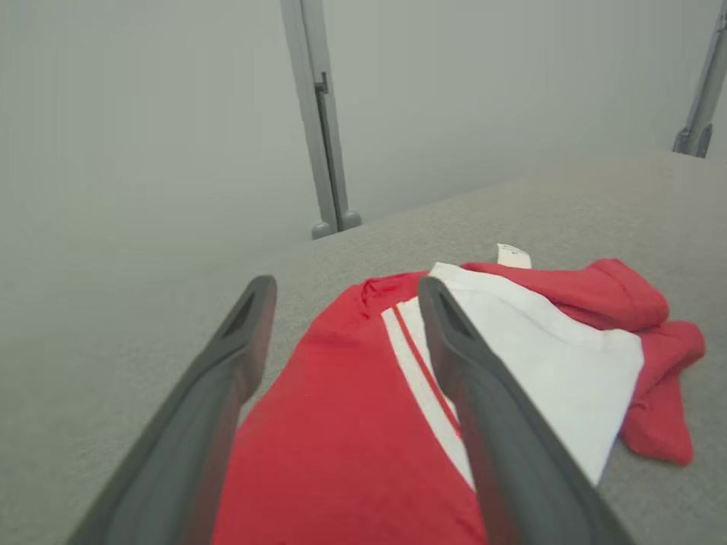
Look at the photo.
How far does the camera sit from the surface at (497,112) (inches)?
30.0
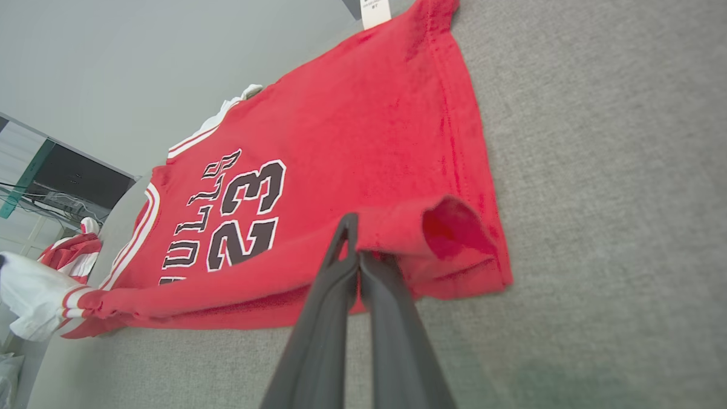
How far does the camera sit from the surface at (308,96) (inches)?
9.4
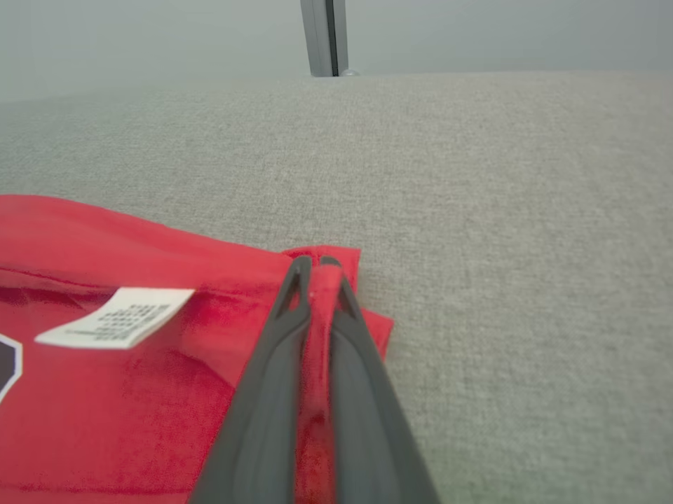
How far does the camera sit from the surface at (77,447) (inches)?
4.1
